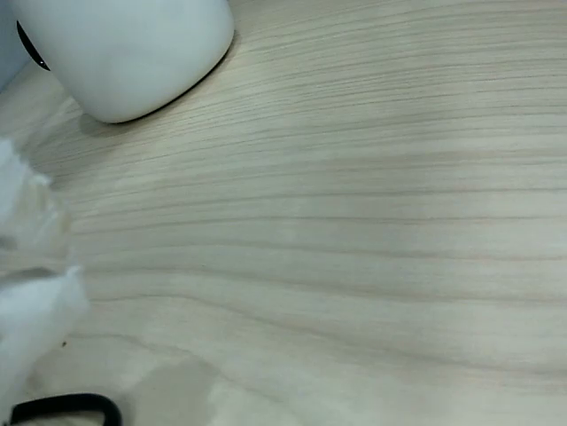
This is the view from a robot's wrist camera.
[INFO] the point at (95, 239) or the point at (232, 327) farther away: the point at (95, 239)
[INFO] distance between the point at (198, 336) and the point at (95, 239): 4.8 cm
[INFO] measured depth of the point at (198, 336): 7.8 cm
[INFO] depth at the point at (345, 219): 8.1 cm
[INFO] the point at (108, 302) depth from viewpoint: 9.4 cm
